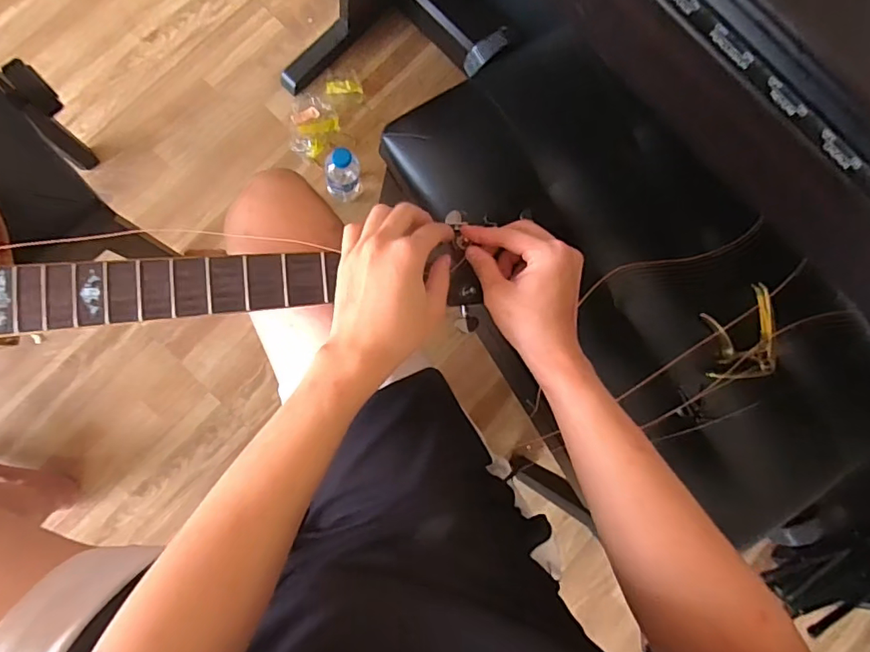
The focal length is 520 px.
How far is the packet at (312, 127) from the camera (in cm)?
100.6
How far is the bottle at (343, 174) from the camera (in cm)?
92.1
